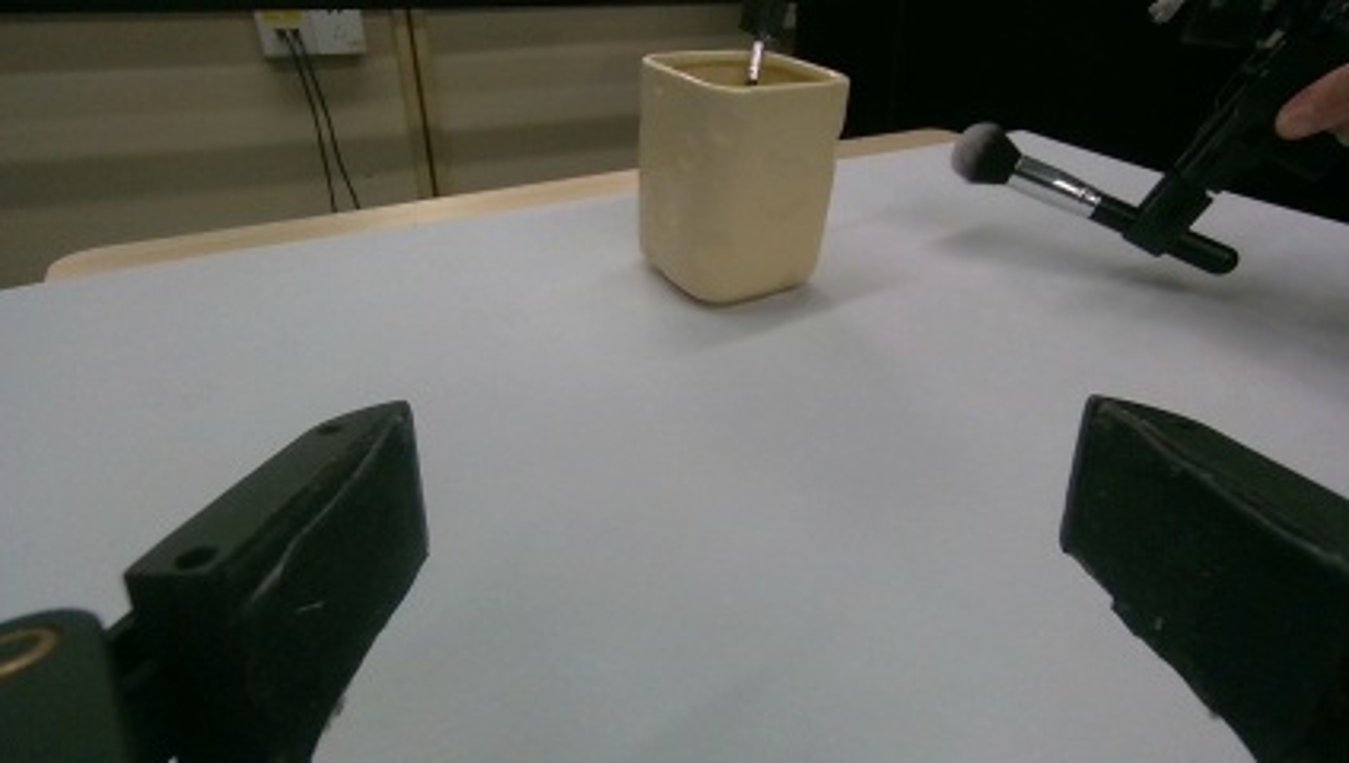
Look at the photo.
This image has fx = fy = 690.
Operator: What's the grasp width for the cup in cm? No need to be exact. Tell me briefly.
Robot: Looks like 10 centimeters.
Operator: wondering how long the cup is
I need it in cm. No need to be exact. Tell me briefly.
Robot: Maybe 14 centimeters.
